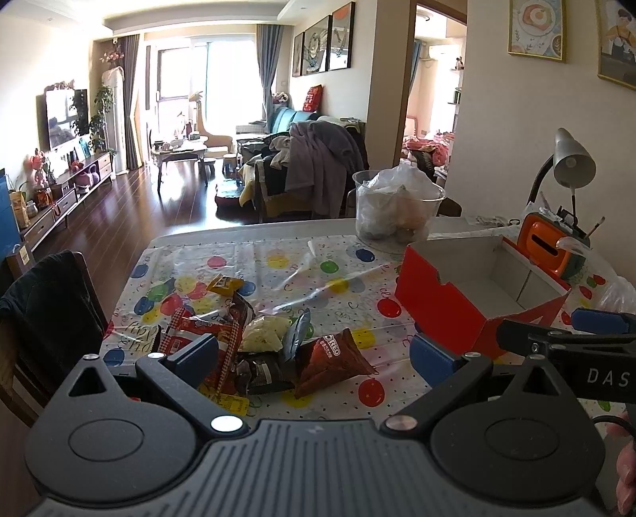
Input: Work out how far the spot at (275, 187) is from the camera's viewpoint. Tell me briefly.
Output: The camera is separated from the spot at (275, 187) by 2027 millimeters.
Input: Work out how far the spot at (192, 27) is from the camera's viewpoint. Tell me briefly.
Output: The camera is separated from the spot at (192, 27) by 3128 millimeters.
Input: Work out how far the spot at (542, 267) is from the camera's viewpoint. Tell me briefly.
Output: The camera is separated from the spot at (542, 267) by 467 millimeters.
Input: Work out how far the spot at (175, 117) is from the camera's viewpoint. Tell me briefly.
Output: The camera is separated from the spot at (175, 117) by 3797 millimeters.
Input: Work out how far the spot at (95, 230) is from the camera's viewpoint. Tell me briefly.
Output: The camera is separated from the spot at (95, 230) by 2346 millimeters.
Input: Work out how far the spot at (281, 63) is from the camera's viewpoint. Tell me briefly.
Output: The camera is separated from the spot at (281, 63) by 3800 millimeters.
